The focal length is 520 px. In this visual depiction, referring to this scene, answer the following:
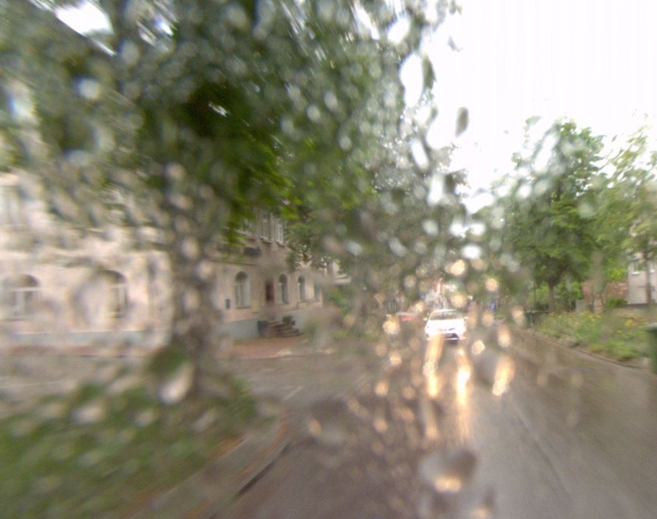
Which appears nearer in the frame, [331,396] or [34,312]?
[331,396]

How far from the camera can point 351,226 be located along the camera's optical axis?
77.8 ft

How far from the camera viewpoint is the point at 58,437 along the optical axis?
5.84 metres

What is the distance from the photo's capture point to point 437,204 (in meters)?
24.4

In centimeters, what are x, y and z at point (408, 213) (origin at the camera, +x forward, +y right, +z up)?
(2338, 380, 206)

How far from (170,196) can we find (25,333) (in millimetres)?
18253

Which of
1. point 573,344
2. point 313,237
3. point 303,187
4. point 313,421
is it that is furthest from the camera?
point 313,237

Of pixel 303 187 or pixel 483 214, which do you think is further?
pixel 483 214

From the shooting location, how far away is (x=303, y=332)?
29000 millimetres

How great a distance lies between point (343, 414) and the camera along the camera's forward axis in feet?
27.1

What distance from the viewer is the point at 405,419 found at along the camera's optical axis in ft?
24.3

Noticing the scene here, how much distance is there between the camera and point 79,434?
633 cm

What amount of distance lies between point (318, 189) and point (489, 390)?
5.28 meters

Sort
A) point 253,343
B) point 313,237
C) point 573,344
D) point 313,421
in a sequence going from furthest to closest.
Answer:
point 253,343 → point 313,237 → point 573,344 → point 313,421

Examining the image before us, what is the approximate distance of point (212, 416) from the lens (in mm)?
6802

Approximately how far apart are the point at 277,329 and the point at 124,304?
7702 mm

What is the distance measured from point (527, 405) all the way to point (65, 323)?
1888cm

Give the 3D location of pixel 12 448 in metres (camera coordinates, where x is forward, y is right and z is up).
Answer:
(5.26, -2.71, -1.71)

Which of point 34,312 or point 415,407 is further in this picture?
point 34,312

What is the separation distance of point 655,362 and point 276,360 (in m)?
11.7

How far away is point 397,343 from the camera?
21040 millimetres

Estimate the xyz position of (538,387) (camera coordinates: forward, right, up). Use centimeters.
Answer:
(931, 412, -248)

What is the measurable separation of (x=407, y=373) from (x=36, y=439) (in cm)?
830
